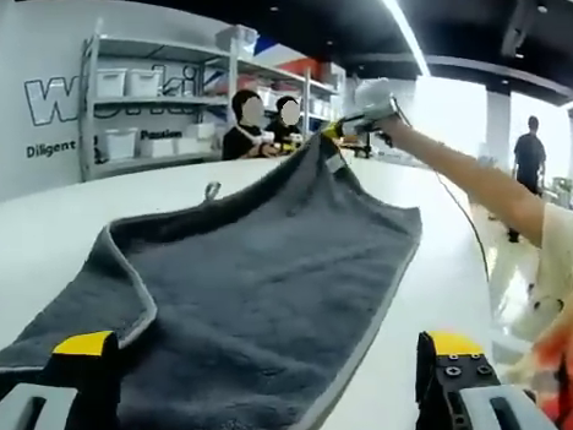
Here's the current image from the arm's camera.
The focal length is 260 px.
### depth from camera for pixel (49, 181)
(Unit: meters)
1.65 meters, roughly.

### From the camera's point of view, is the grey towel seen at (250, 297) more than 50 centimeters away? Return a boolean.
false

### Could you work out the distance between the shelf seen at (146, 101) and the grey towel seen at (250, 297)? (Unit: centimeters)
Around 220 centimeters.

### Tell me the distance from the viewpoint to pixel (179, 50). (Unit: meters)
2.07 meters, roughly.

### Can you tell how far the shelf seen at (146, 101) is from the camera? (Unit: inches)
71 inches from the camera.

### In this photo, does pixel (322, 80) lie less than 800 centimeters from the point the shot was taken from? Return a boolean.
true

